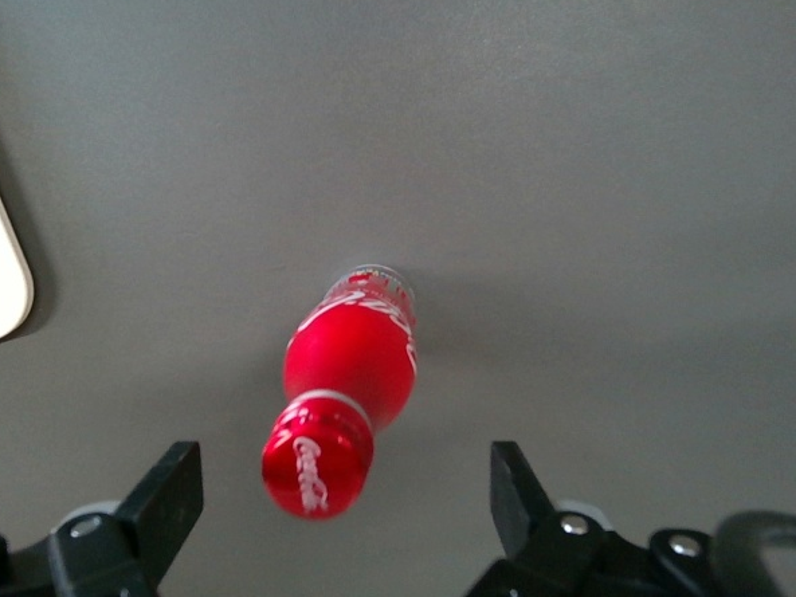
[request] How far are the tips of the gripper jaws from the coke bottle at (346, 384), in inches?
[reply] ~0.8in.
